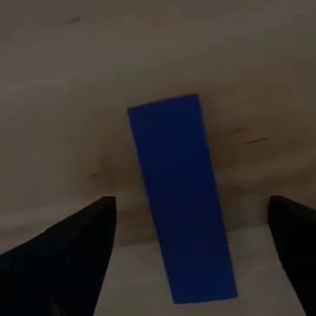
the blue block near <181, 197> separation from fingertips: 7 millimeters.
